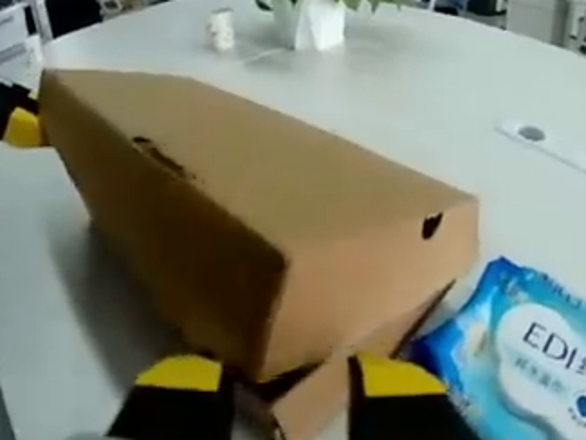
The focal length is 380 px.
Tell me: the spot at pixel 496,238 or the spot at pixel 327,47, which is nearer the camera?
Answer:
spot at pixel 496,238
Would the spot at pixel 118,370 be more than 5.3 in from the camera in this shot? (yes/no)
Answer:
yes
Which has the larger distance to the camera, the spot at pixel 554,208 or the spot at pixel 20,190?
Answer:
spot at pixel 20,190
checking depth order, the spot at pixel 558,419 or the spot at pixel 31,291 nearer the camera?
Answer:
spot at pixel 558,419
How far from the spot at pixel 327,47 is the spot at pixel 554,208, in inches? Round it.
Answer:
21
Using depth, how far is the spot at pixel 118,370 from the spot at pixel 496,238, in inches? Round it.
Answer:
12
